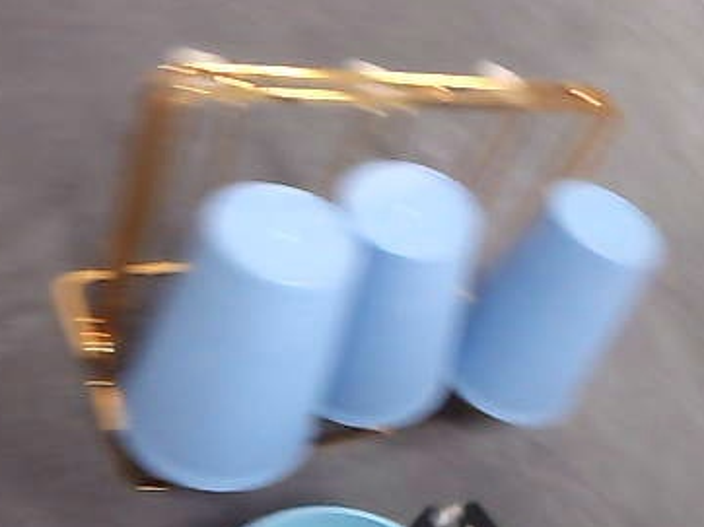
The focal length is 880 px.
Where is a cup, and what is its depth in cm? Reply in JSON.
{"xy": [232, 364], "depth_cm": 32.5}
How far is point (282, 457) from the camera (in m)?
0.372
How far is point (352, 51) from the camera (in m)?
0.707
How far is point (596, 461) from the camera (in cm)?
52.6
